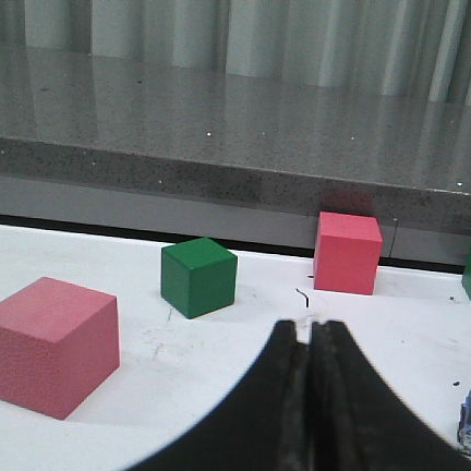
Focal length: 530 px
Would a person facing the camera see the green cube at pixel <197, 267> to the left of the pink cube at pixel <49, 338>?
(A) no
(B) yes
(B) yes
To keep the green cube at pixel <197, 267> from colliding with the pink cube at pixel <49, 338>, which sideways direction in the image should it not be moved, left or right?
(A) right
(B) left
(B) left
